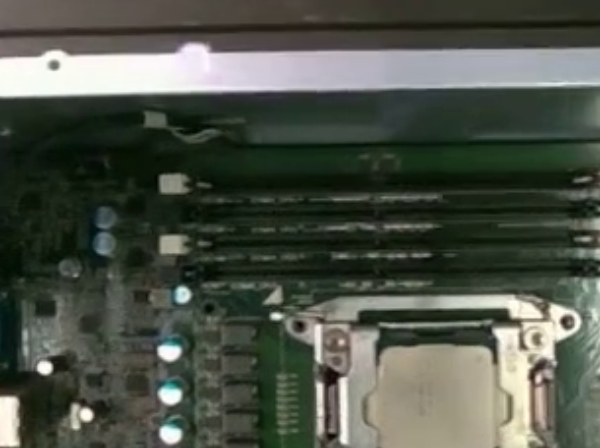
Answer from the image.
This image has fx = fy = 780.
The camera sees the surface at x=357, y=126 at a depth of 26.3 centimetres.
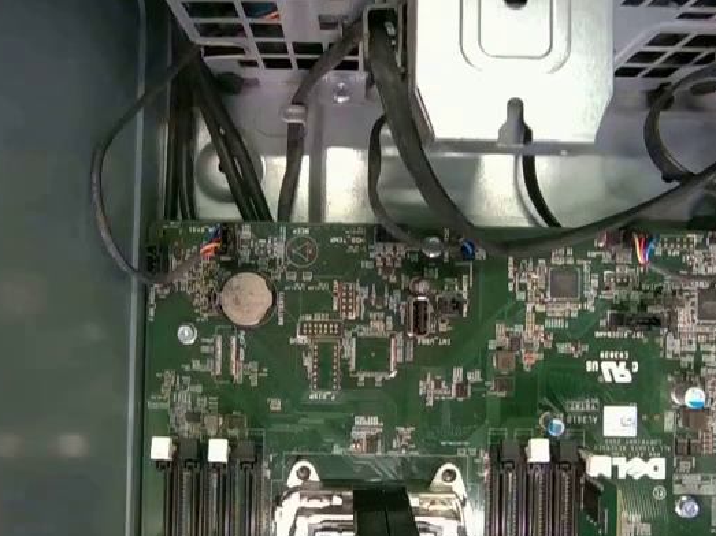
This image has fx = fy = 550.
The camera sees the surface at x=59, y=533 at a depth of 15.3 centimetres.
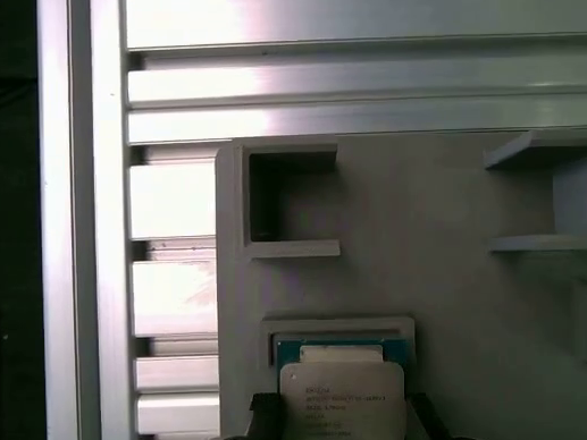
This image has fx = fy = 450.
The camera sees the surface at x=135, y=170 at a depth of 19.2 centimetres.
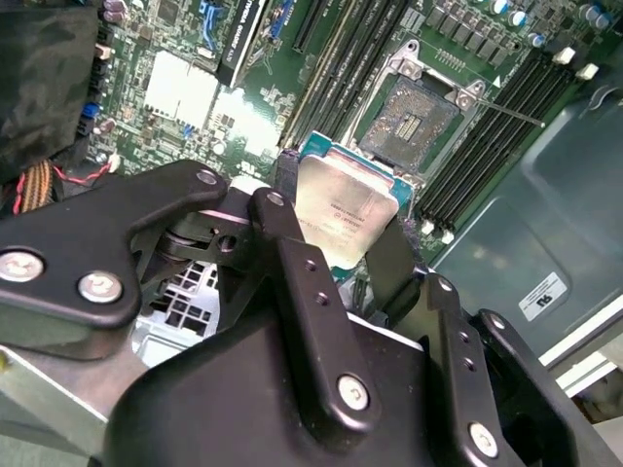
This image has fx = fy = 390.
The camera sees the surface at x=118, y=76 at a depth of 27.7 centimetres.
